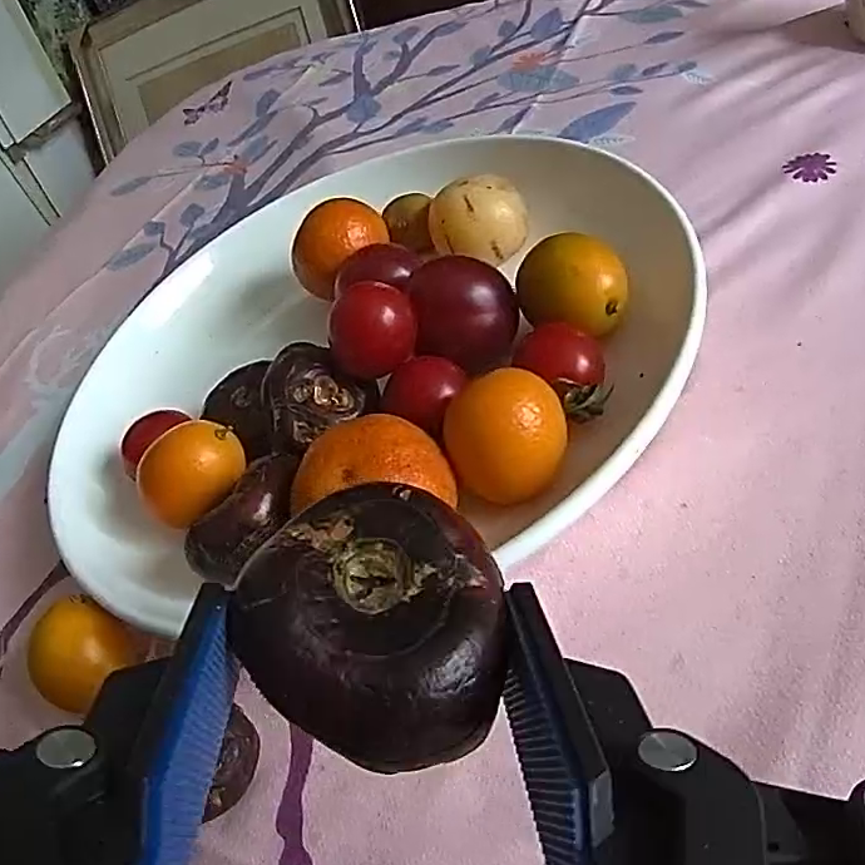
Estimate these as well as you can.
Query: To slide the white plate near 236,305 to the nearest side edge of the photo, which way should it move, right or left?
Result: left
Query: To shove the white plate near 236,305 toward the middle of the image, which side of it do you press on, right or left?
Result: left
